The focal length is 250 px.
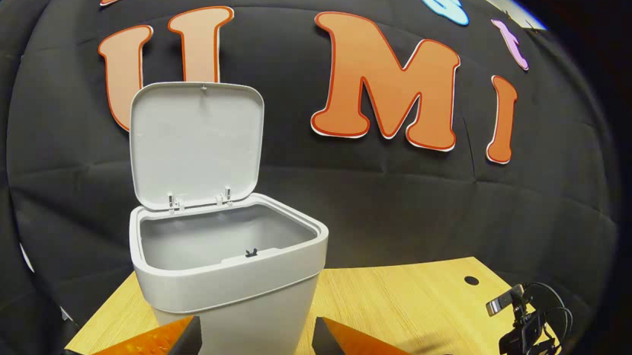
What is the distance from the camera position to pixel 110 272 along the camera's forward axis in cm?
42.8

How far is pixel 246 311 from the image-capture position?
0.20 meters

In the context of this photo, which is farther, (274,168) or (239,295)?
(274,168)

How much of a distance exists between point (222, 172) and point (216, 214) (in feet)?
0.25

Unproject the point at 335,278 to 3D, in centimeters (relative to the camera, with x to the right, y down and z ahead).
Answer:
(6.0, 27.8, 55.7)

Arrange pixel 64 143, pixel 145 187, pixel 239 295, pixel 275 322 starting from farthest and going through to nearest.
pixel 64 143, pixel 145 187, pixel 275 322, pixel 239 295

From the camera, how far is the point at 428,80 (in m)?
0.48

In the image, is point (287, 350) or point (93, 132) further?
point (93, 132)

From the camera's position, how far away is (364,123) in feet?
1.60

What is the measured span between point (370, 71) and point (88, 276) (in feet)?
2.99

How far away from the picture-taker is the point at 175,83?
0.882ft

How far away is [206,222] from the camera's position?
0.35 metres

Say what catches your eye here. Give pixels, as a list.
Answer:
- black clamp (522, 328)

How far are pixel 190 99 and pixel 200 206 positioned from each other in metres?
0.19

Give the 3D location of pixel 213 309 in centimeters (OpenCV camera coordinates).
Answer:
(-8.8, 13.8, 17.8)

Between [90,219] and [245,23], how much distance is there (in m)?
0.62

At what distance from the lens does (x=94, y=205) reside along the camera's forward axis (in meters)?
0.39

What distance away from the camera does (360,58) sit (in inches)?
17.32
